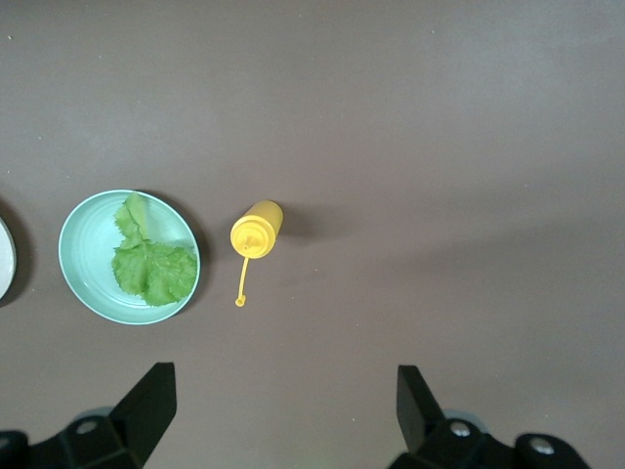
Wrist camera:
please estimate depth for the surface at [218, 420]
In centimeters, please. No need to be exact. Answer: 62 cm or so.
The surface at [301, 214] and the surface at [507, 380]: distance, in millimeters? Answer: Close to 425 mm.
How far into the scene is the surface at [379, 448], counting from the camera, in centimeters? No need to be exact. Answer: 63 cm.
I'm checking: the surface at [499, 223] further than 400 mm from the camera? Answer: yes
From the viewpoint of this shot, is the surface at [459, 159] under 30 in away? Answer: yes
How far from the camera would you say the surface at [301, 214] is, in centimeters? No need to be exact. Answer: 54 cm or so.
